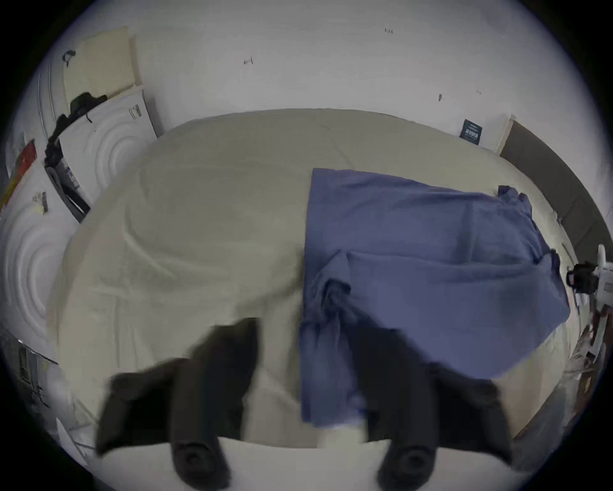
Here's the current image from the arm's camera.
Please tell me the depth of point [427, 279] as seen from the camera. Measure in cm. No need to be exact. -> 18 cm from the camera.
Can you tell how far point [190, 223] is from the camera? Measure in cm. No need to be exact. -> Somewhere near 23 cm.
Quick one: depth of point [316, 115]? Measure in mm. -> It's about 572 mm away.
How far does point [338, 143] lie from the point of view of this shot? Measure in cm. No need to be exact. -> Roughly 38 cm from the viewpoint.
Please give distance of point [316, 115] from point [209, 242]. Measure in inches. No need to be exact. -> Approximately 25 in.
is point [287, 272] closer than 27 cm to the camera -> yes
